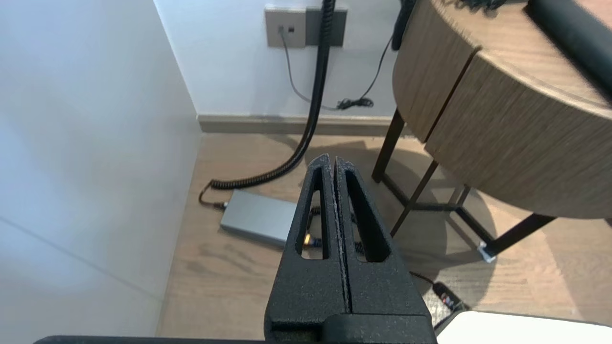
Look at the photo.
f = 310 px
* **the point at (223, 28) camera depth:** 69.3cm.
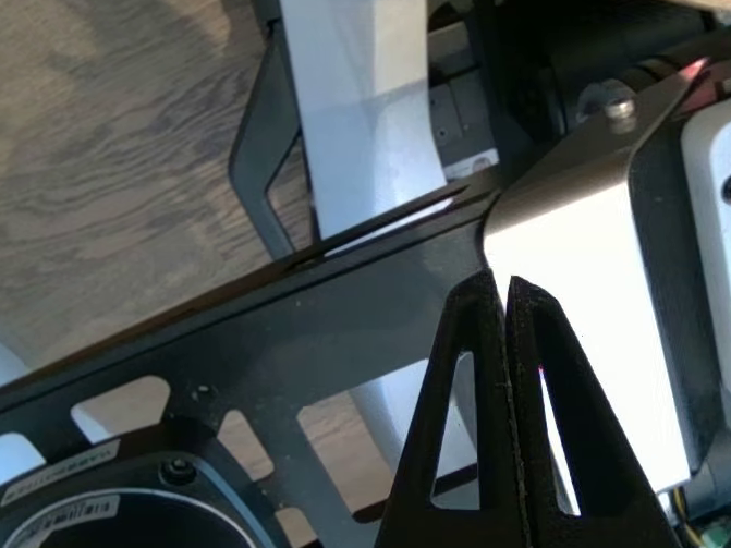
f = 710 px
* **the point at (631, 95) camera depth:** 27.2cm.
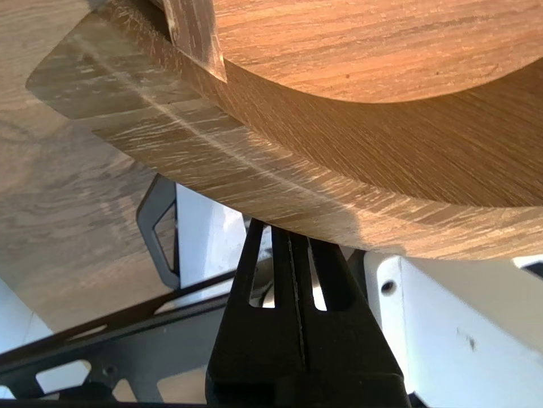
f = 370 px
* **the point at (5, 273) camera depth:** 74.9cm.
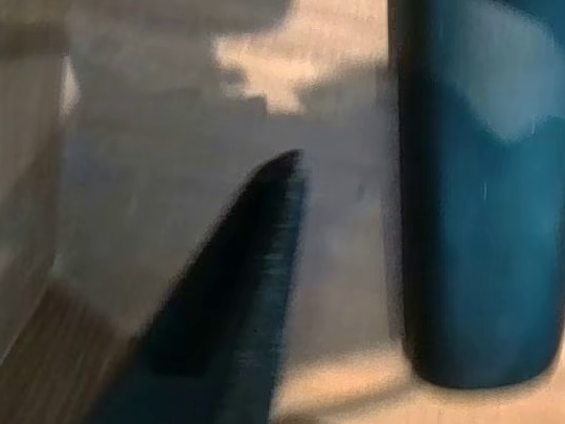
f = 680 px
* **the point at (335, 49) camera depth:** 16.4cm.
